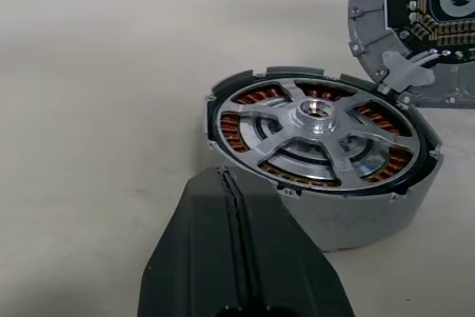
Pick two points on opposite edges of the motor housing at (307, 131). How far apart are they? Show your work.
Physical size ≈ 9.0 cm
Opposite edges: (235, 75), (414, 214)
Apparent size = √((414 - 235)² + (214 - 75)²) = 227 px
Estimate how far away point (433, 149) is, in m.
0.150
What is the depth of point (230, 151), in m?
0.147
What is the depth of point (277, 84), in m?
0.181
